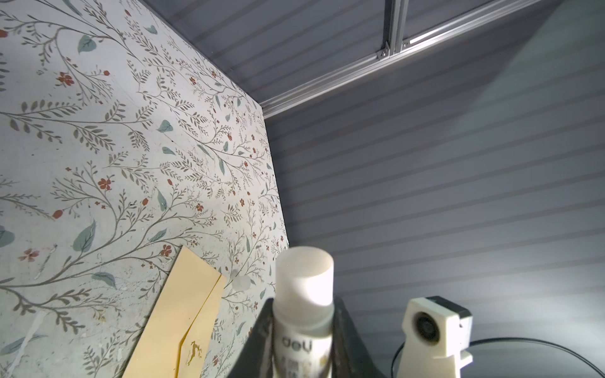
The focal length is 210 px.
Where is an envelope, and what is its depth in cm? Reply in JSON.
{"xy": [171, 349], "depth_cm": 26.6}
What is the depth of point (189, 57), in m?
0.44
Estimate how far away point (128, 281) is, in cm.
24.4
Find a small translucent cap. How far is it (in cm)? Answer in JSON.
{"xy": [303, 302], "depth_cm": 7.4}
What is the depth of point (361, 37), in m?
0.58
